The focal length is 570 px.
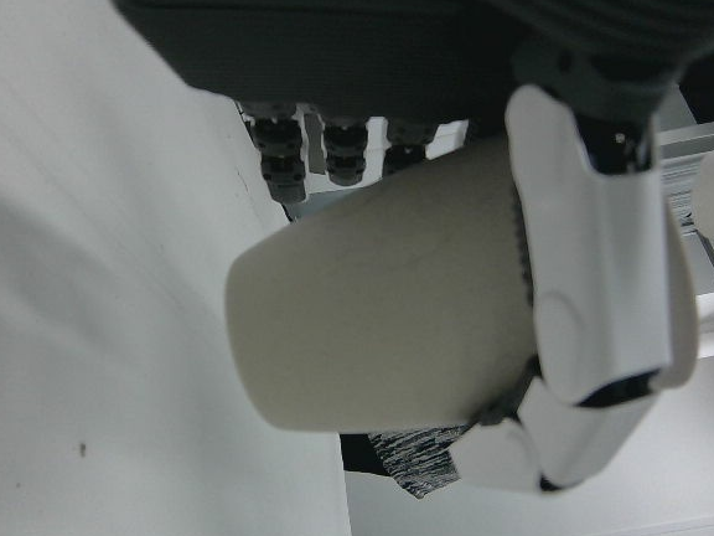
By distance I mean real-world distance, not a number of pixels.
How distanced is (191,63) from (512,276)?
2.61 inches

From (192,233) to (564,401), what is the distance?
480 millimetres

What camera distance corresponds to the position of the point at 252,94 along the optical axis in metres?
0.091

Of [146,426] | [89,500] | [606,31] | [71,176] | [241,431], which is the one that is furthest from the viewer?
[241,431]

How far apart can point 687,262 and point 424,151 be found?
0.098 meters

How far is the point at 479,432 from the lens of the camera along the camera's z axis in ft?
0.361

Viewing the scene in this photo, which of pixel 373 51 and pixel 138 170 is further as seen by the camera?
pixel 138 170

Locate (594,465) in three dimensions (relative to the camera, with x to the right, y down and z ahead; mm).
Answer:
(38, 32, 93)

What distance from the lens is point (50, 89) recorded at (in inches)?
12.80

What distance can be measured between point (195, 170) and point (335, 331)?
483mm

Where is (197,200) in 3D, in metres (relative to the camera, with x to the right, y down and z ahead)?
(-0.156, -0.066, 0.557)

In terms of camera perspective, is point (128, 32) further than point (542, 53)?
Yes

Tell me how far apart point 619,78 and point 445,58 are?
25 millimetres

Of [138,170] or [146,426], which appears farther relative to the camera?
[138,170]

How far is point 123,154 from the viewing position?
40.8 centimetres

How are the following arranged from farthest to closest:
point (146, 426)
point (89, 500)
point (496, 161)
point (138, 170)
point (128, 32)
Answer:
point (128, 32)
point (138, 170)
point (146, 426)
point (89, 500)
point (496, 161)

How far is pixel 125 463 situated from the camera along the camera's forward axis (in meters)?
0.317

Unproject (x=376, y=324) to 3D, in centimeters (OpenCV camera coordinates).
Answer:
(0.4, 1.1, 11.7)

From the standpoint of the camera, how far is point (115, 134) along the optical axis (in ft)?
1.320

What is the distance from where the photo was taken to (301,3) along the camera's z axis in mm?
74

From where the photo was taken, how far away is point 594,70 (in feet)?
0.221

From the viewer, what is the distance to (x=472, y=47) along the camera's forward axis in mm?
80

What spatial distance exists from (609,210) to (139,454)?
328 millimetres
